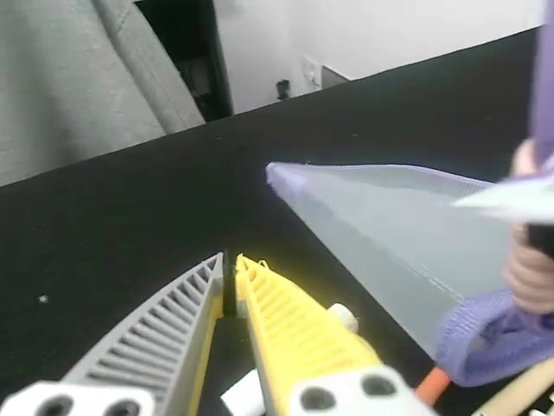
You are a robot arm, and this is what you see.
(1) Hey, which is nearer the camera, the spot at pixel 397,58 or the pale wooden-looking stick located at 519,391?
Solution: I'd say the pale wooden-looking stick located at 519,391.
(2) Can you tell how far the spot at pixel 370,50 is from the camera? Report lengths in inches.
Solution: The camera is 44.1 in from the spot at pixel 370,50.
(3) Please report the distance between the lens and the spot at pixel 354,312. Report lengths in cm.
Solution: Roughly 24.5 cm.
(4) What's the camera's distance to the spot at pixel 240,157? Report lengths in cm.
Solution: Around 41.1 cm.
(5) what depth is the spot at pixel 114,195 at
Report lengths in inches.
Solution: 15.3 in or so.
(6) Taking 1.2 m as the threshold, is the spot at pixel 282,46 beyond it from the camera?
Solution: yes
